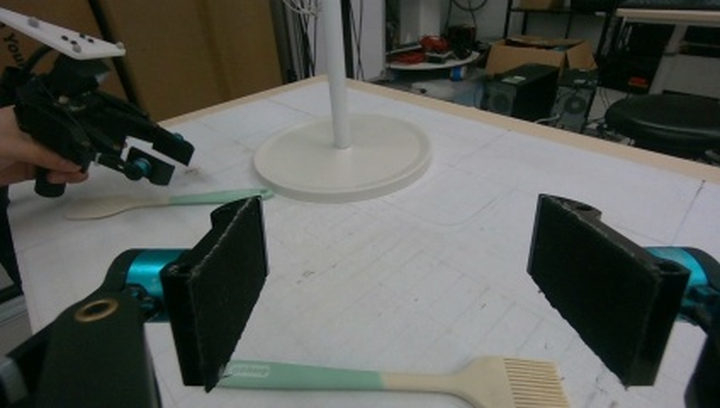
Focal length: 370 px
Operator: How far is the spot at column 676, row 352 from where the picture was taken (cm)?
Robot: The depth is 21.0 cm.
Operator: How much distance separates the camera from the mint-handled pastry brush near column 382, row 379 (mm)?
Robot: It's about 203 mm away.
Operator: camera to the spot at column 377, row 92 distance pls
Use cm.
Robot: Roughly 67.4 cm.
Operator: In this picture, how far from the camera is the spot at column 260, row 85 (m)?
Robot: It's roughly 1.977 m from the lens.
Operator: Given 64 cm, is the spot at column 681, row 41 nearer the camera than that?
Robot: No
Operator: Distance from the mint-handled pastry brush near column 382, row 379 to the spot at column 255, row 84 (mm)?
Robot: Straight line: 1979 mm.
